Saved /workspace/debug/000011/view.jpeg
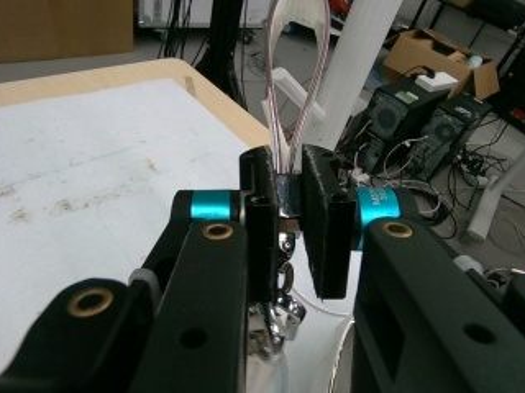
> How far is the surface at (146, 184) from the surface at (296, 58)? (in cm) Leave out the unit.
222.2
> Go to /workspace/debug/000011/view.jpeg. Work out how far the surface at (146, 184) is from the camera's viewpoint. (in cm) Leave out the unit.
38.3
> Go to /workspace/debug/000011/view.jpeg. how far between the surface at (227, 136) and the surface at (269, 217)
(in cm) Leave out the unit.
39.9
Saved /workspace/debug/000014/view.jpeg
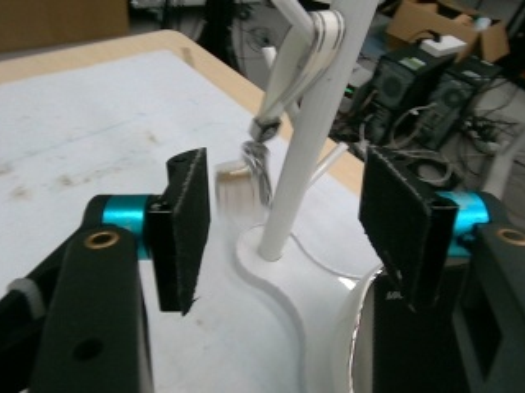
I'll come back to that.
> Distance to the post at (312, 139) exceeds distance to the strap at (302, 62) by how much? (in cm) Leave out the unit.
4.2
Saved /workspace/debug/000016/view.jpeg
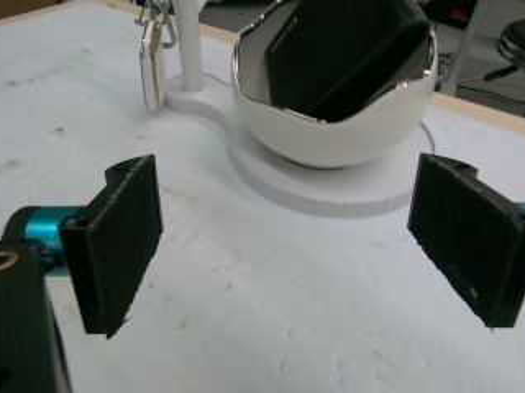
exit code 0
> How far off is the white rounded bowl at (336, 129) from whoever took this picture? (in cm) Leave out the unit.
20.4
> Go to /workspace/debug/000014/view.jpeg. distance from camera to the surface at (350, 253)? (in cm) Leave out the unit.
32.7
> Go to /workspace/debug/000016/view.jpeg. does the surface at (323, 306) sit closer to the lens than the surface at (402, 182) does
yes
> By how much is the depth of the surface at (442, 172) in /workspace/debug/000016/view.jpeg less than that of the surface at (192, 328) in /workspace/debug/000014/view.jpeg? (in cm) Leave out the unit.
15.9
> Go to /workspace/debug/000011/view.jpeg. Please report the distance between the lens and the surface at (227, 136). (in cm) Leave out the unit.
47.7
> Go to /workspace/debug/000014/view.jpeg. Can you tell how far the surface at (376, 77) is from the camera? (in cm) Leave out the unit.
146.0
